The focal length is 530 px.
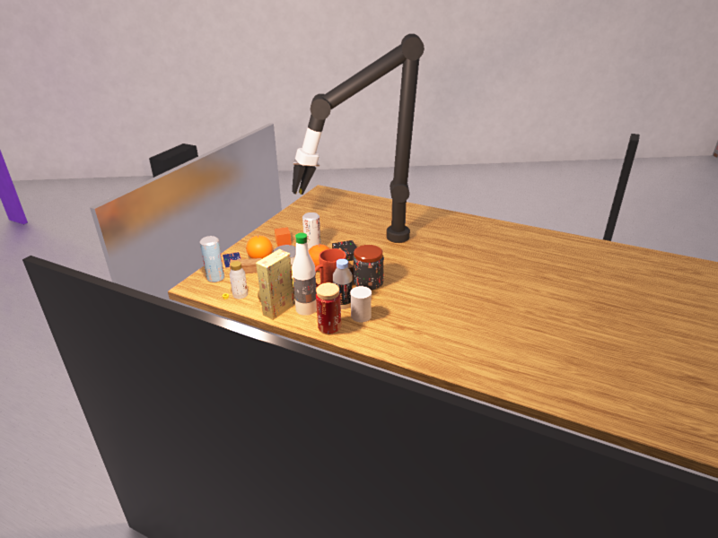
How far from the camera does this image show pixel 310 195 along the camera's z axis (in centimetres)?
212.0

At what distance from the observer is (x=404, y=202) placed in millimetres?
1726

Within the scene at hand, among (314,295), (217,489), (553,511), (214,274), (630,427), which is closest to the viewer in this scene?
(553,511)

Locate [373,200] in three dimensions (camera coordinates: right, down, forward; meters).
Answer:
(0.058, -0.269, 2.079)

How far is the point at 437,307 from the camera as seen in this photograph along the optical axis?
1475mm

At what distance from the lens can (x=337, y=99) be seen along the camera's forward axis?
1543mm

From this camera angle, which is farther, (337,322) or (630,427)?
(337,322)

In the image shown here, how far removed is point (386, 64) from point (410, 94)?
0.366 ft

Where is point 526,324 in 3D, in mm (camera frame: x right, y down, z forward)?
(444, 146, 1406)

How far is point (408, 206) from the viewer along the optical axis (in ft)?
6.65

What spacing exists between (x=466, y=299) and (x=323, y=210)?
0.73 meters

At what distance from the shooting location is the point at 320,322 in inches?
53.55

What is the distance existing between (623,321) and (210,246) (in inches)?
45.38

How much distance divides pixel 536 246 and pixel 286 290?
2.818 feet

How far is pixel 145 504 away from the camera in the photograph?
150.1 cm

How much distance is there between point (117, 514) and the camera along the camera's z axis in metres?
1.69

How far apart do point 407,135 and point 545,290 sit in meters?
0.61

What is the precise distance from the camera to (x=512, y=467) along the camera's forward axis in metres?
0.78

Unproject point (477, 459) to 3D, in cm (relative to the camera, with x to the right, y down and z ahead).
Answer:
(18.0, 29.1, 80.9)

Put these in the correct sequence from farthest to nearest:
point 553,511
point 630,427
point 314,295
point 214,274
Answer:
1. point 214,274
2. point 314,295
3. point 630,427
4. point 553,511

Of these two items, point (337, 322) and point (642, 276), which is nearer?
point (337, 322)

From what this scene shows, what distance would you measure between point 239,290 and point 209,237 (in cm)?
18.8
